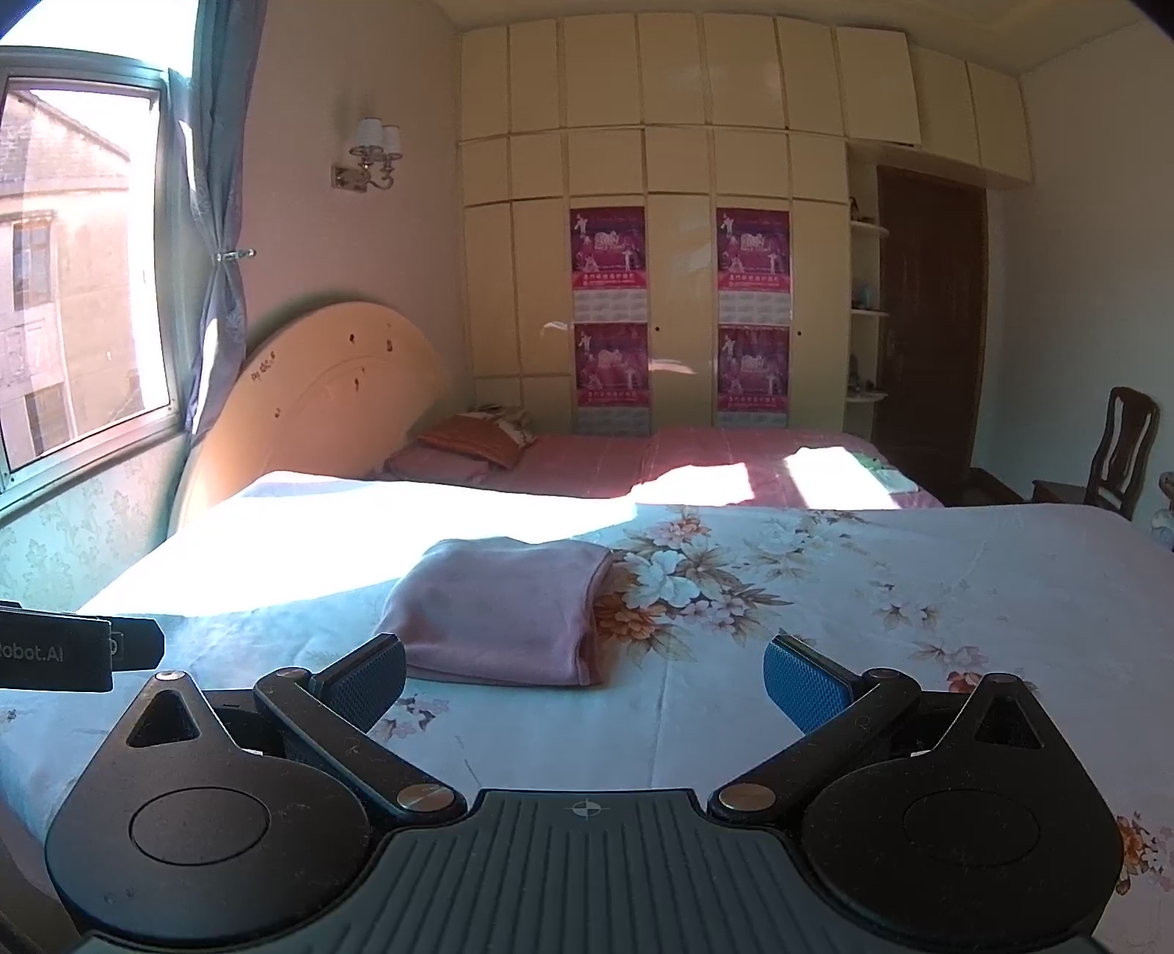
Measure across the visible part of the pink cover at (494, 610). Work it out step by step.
True size ≈ 22.6 cm
Edge pixels: (386, 606), (594, 614)
Apparent size = √((594 - 386)² + (614 - 606)²) = 208 px
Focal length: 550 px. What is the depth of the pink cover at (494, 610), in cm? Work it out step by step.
Depth = focal length · true size / apparent size = 550 · 22.6 / 208 = 59.8 cm
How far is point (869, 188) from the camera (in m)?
2.63
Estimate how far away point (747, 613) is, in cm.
60.3
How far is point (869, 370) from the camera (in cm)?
304.4
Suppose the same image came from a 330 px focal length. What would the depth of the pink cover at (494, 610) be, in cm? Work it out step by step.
Depth = focal length · true size / apparent size = 330 · 22.6 / 208 = 35.9 cm
